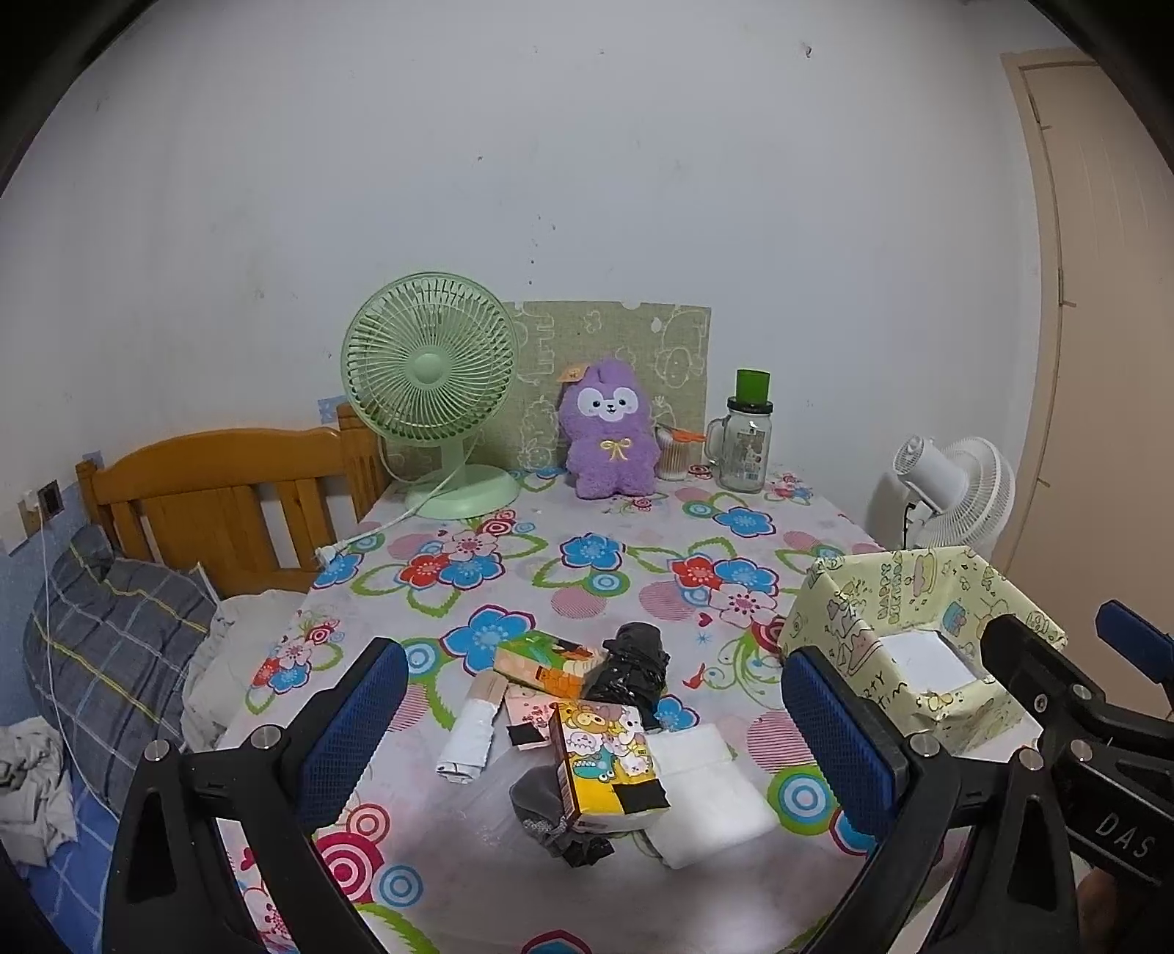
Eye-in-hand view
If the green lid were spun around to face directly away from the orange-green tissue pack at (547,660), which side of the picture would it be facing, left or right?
right
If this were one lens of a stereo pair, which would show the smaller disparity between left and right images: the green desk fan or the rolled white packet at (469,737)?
the green desk fan
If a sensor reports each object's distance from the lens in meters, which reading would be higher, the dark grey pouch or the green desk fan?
the green desk fan
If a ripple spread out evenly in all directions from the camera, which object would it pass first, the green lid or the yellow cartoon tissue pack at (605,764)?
the yellow cartoon tissue pack
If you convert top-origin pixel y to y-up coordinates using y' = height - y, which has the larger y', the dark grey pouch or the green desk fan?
the green desk fan
